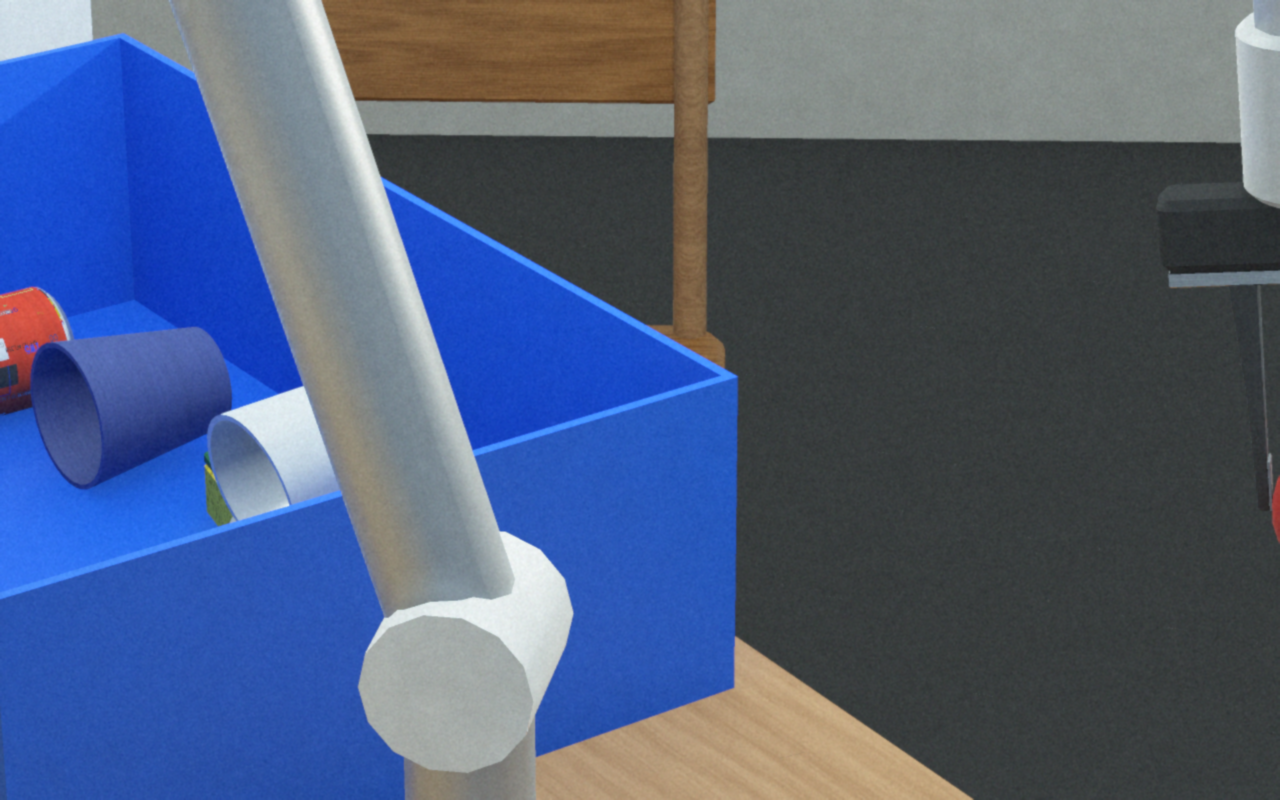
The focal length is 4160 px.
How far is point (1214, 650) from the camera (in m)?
3.974
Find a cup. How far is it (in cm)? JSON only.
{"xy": [125, 399], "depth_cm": 223.2}
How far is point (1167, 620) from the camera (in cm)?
402.9
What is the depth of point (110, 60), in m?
2.435
